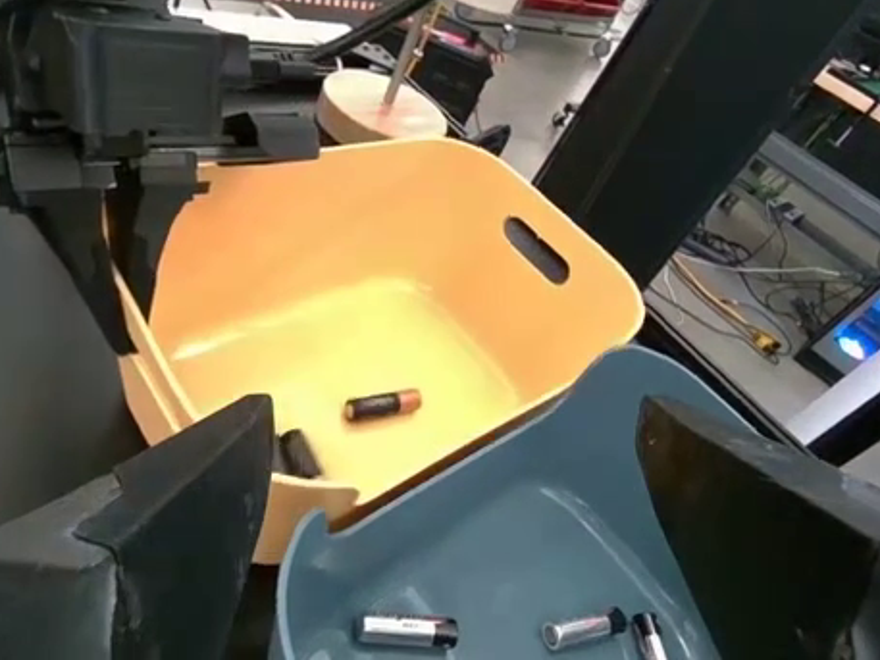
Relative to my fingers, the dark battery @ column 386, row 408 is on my left.
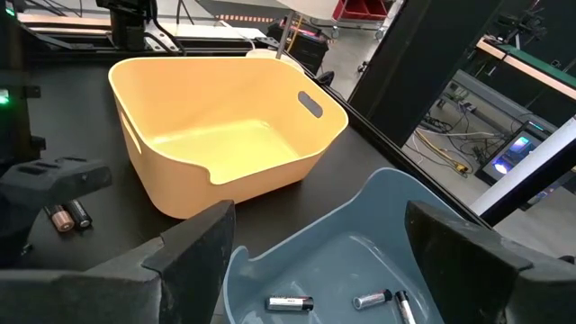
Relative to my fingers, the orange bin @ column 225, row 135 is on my left.
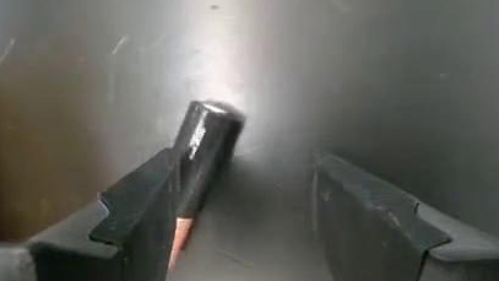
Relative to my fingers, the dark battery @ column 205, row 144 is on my left.
